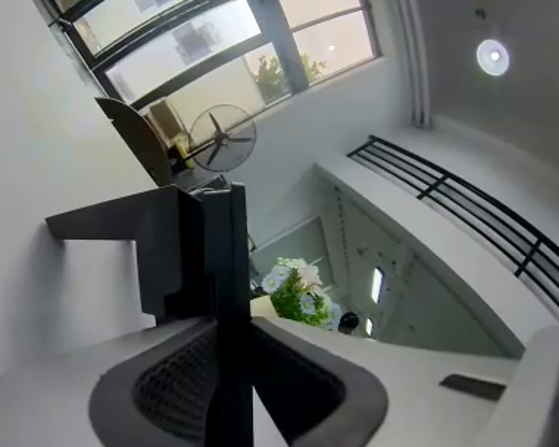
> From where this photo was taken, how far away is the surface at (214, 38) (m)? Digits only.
2.254
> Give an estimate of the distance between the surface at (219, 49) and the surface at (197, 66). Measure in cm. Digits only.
38.8
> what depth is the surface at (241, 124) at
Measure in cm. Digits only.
227.7
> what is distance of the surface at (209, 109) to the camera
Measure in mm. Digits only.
1916
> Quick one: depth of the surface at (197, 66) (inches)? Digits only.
93.1
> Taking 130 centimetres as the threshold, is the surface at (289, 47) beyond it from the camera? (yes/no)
yes
